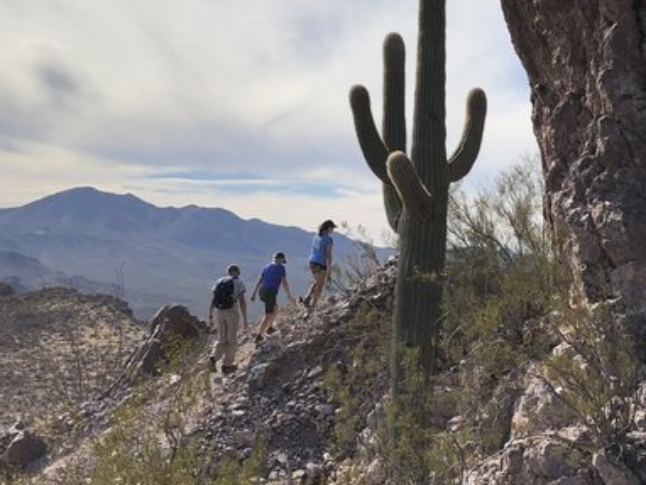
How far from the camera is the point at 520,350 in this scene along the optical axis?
28.4 feet

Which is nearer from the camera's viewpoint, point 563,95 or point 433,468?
point 433,468

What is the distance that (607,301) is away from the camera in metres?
7.73

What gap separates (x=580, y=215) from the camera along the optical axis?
826 cm

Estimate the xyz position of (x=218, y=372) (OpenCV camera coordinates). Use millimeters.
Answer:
(-1640, 2103, 14174)

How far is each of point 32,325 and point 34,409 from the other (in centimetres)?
580

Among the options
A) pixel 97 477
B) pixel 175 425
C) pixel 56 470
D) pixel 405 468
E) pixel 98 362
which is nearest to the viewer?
pixel 97 477

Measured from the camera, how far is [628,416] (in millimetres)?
6845

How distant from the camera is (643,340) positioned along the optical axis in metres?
7.38

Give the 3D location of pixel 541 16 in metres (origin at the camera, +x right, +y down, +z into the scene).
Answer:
(2.59, -2.68, 9.50)

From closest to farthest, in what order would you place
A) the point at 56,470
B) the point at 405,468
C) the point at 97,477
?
the point at 97,477, the point at 405,468, the point at 56,470

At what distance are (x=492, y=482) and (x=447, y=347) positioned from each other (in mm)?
3091

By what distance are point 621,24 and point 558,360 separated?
3.61 m

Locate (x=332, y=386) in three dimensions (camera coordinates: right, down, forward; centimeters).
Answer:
(16, 192, 1150)

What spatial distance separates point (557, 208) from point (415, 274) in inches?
75.8

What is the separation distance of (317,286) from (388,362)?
3.25 meters

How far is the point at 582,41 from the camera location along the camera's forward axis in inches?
354

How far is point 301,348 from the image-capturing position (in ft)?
42.4

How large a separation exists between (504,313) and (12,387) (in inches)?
559

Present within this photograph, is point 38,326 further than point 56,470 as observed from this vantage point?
Yes

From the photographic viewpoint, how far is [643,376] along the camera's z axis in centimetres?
720

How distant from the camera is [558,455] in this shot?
6687 mm

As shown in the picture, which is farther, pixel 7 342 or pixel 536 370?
pixel 7 342
